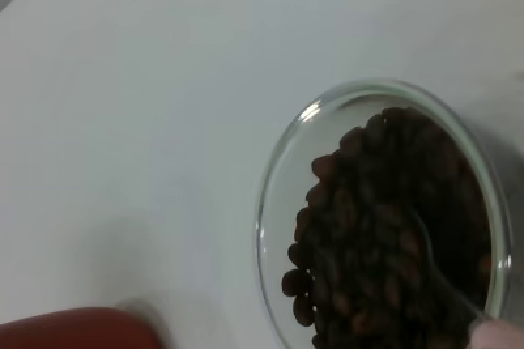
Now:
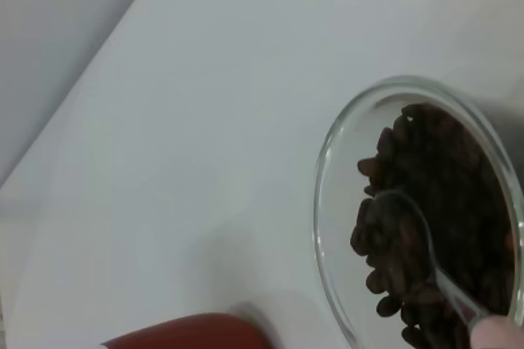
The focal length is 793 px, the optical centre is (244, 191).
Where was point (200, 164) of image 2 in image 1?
[104, 148]
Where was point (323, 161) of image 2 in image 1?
[279, 157]
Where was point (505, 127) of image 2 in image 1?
[488, 143]
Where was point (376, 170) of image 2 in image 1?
[332, 170]
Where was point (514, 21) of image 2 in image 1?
[469, 41]
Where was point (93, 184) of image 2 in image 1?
out of view
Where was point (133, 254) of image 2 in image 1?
[13, 236]
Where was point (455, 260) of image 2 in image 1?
[411, 275]
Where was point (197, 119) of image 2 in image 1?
[107, 101]
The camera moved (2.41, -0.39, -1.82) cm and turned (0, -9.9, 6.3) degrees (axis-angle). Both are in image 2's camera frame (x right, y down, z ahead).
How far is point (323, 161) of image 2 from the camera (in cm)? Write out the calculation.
Match in image 1: (279, 157)
Lens distortion: small
Without the rotation = (279, 157) rotated by (0, 9.9, -6.3) degrees = (414, 145)
Shift in x = 414 − 323 = 91 px
Pixels from centre = 414 − 244 = 170 px
Depth = (focal length × move right − pixels from centre × move ahead) / shift = (793 × 2.41 − 170 × (-1.82)) / 91 = (1911.13 − (-309.4)) / 91 = 2220.53 / 91 = 24.4 cm
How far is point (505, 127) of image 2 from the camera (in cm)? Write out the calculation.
Match in image 1: (488, 143)
Lens distortion: small
Without the rotation = (488, 143) rotated by (0, 9.9, -6.3) degrees = (640, 103)
Shift in x = 640 − 505 = 135 px
Pixels from centre = 640 − 244 = 396 px
Depth = (focal length × move right − pixels from centre × move ahead) / shift = (793 × 2.41 − 396 × (-1.82)) / 135 = (1911.13 − (-720.72)) / 135 = 2631.85 / 135 = 19.5 cm
